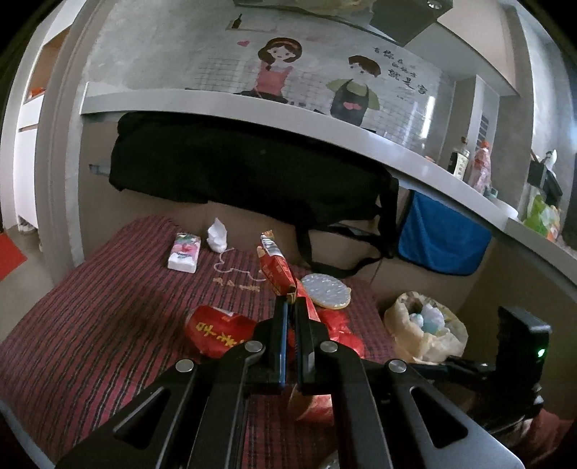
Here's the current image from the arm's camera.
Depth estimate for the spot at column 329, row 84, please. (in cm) About 81.9 cm.
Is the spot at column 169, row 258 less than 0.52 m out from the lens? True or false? True.
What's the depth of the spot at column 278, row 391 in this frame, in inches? About 2.6 in.
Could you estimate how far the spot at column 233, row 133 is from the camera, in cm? About 40.9 cm.
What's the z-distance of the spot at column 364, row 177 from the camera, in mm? About 436 mm.
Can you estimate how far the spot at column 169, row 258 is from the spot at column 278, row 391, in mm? About 367 mm.
